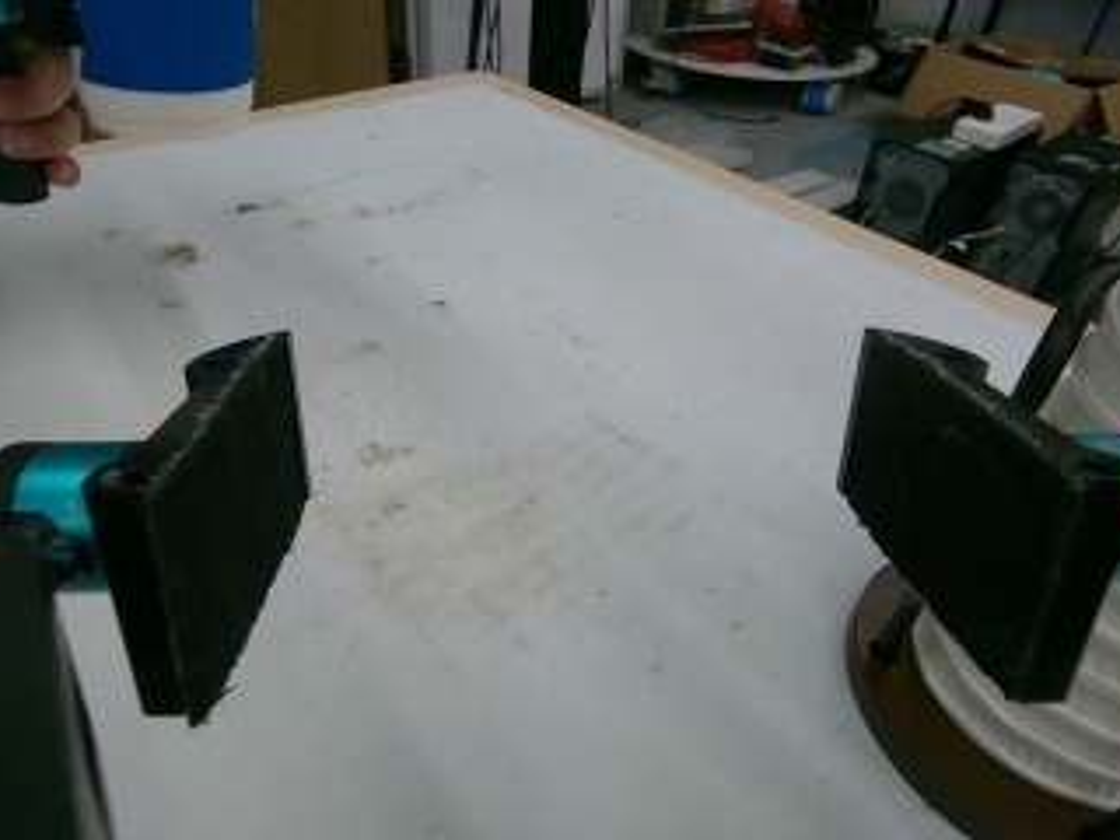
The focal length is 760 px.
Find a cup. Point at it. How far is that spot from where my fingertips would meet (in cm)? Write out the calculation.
Where the fingertips would meet: at (574, 463), depth ≈ 11.2 cm
Cup: at (166, 61), depth ≈ 24.6 cm
Forward = object depth - fingertip depth = 24.6 - 11.2 = 13.4 cm
Right of the fingertips ≈ -12.2 cm
Down from the fingertips ≈ -12.3 cm
Distance = √(forward² + right² + down²) = √(13.4² + (-12.2)² + (-12.3)²) = 21.9 cm
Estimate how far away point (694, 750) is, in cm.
21.6
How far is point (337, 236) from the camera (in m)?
0.454
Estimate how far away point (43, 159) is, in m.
0.328
